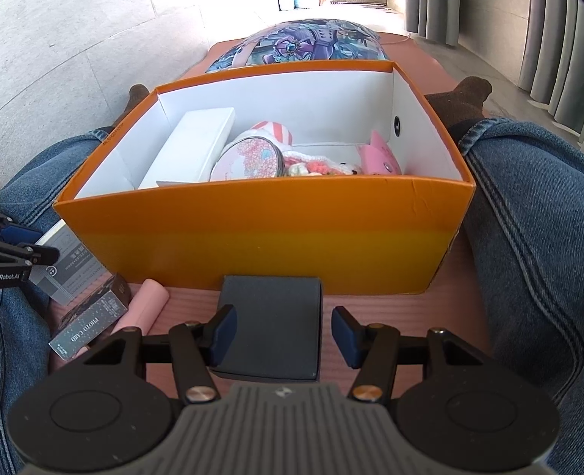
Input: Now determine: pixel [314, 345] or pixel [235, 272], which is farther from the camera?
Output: Pixel [235, 272], I'd say.
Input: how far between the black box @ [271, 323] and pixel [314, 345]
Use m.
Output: Approximately 0.032 m.
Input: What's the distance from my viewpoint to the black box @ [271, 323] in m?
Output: I'd estimate 0.182 m.
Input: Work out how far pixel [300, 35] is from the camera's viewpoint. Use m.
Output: Looks like 0.430 m.
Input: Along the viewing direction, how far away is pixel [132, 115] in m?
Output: Estimated at 0.264 m.
